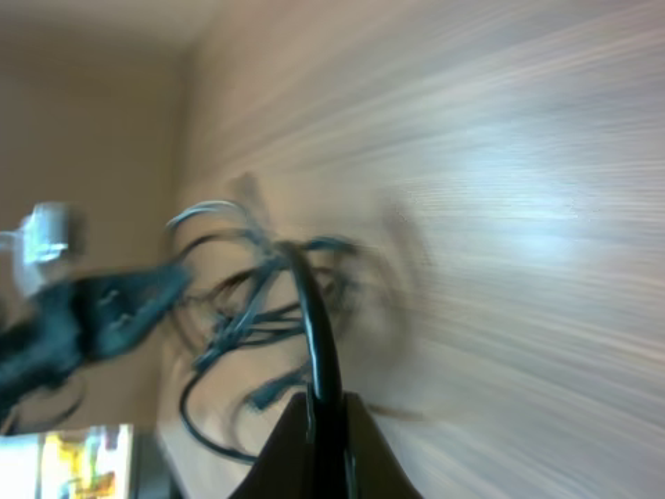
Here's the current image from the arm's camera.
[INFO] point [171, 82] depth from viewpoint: 0.914 m
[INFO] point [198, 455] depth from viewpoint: 0.683 m
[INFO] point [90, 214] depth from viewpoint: 0.846 m
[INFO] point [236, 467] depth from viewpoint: 0.550 m
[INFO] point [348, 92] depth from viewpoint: 0.385 m
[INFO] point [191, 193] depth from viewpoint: 0.818 m
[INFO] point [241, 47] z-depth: 0.635 m
